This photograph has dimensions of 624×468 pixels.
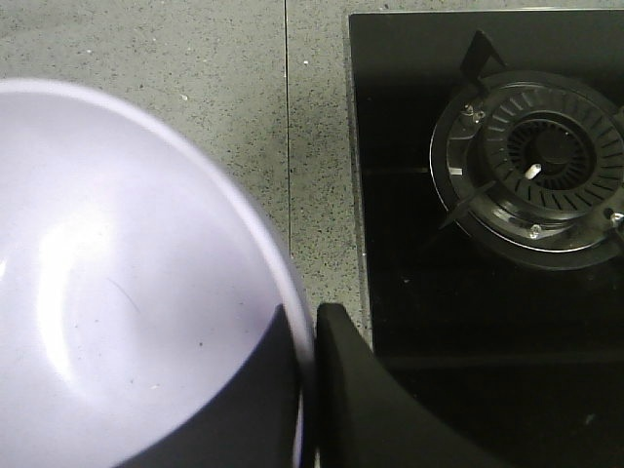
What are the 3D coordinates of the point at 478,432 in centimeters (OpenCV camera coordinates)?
(11.4, 14.7, 33.6)

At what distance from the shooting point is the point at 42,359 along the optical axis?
152mm

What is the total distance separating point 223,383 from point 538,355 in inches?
11.54

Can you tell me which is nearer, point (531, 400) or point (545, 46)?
point (531, 400)

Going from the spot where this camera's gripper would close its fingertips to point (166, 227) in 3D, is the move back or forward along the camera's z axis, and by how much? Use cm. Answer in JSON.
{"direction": "forward", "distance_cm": 2.4}

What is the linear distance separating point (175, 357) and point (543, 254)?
31.9cm

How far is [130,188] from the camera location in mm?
143

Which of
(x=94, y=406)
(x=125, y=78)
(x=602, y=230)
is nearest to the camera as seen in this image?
(x=94, y=406)

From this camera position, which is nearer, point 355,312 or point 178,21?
point 355,312

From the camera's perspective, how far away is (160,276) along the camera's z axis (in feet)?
0.49

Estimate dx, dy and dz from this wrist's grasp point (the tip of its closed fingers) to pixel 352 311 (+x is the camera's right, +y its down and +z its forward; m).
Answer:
(0.030, 0.041, 0.248)

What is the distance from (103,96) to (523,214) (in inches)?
13.16

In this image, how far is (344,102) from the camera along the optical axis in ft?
1.44

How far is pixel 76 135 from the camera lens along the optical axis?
0.442 ft

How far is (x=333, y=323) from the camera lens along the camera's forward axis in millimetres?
104

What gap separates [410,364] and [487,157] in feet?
0.55

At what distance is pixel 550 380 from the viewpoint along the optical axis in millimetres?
349

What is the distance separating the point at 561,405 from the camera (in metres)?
0.34

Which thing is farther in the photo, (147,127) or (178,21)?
(178,21)

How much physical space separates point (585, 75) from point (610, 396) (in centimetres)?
27.6

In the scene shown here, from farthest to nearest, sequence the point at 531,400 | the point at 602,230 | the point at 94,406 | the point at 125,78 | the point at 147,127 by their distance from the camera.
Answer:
1. the point at 125,78
2. the point at 602,230
3. the point at 531,400
4. the point at 94,406
5. the point at 147,127

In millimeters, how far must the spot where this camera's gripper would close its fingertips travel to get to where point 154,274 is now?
58

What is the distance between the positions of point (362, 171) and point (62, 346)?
0.967ft

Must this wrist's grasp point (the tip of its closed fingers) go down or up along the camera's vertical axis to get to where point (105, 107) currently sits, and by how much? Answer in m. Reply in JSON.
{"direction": "up", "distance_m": 0.058}

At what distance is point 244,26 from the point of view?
0.47 meters

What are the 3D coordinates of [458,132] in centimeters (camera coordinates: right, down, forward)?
(12.4, -7.4, 41.2)

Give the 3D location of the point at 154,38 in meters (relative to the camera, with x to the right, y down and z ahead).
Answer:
(-0.151, -0.172, 0.462)
